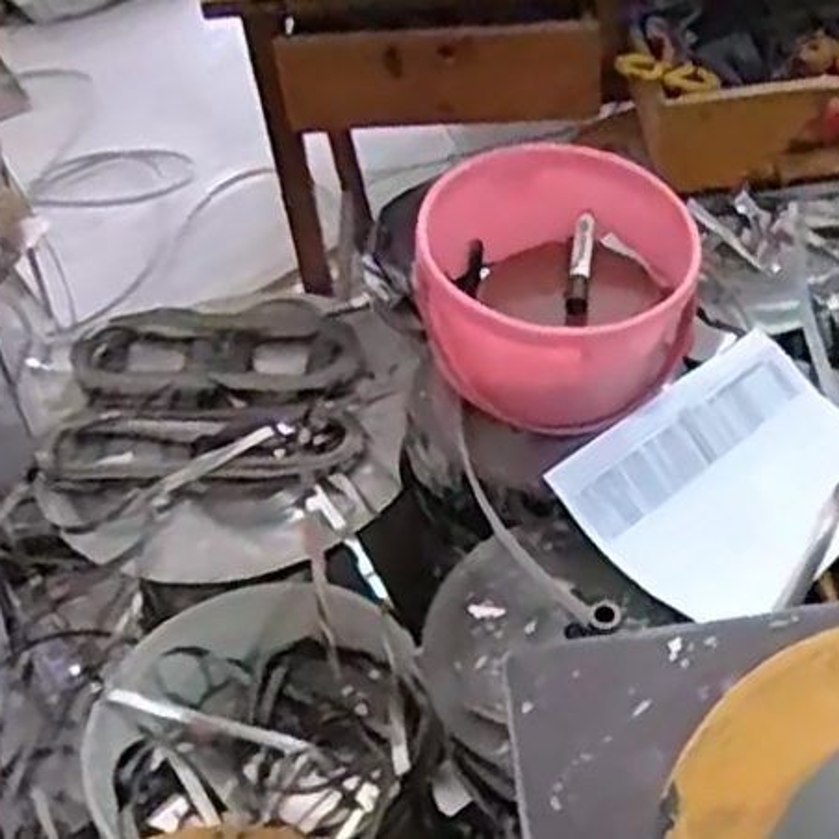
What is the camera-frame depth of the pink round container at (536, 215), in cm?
98.1
